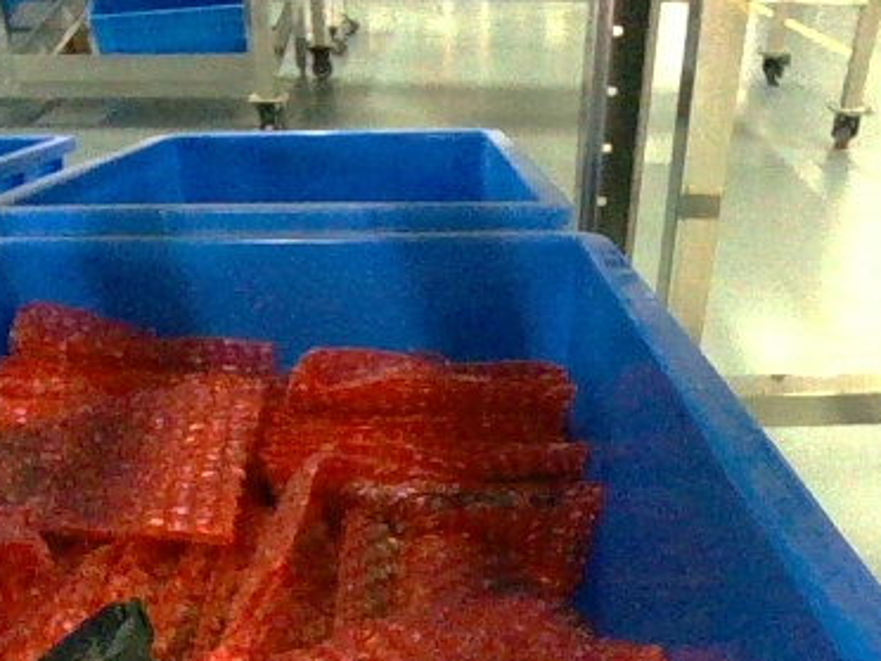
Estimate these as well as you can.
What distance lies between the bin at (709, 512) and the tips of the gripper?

The bin at (709, 512) sits 17.8 centimetres from the gripper's fingertips.

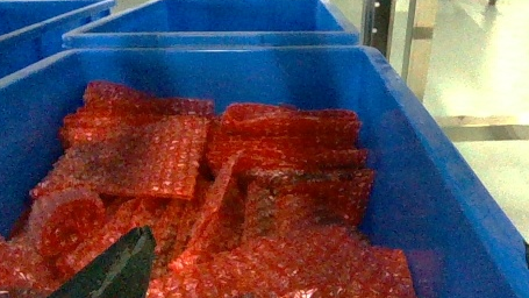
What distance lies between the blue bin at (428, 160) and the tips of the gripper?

The blue bin at (428, 160) sits 17.5 centimetres from the gripper's fingertips.

